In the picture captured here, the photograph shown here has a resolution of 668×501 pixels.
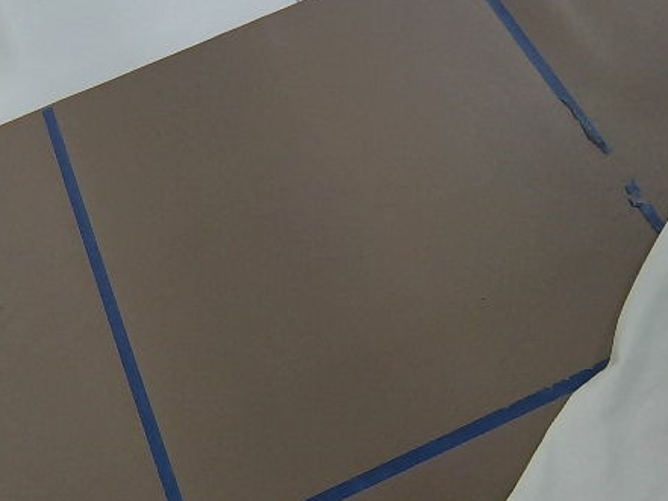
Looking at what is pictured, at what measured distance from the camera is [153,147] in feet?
1.936

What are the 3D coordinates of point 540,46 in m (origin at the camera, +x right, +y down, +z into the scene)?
(0.175, -0.174, 0.605)

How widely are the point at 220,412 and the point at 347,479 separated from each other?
0.101m

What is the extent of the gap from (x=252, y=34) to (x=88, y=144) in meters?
0.175

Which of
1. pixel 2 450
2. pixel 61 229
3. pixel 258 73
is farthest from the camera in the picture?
pixel 258 73

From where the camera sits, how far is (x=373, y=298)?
20.78 inches

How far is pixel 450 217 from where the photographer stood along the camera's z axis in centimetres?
54.9

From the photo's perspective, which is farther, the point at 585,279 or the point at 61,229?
the point at 61,229

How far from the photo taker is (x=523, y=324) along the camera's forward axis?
0.514 meters

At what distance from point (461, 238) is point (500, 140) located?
0.093m

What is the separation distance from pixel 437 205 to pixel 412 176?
1.23 inches

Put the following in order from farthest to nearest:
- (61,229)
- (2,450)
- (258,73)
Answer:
(258,73) > (61,229) > (2,450)

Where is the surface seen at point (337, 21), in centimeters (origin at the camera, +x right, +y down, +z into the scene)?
(0.3, -20.5, 62.8)

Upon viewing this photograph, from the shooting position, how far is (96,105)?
61.0 cm

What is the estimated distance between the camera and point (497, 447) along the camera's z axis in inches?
18.99

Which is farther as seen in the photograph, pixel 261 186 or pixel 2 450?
pixel 261 186

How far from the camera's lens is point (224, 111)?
60.0cm

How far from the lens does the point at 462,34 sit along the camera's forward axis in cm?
61.5

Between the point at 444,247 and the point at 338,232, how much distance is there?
3.22 inches

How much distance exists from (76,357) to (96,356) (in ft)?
0.050

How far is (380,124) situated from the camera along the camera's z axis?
585 mm

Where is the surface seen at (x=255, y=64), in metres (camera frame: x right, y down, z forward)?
(-0.069, -0.164, 0.617)
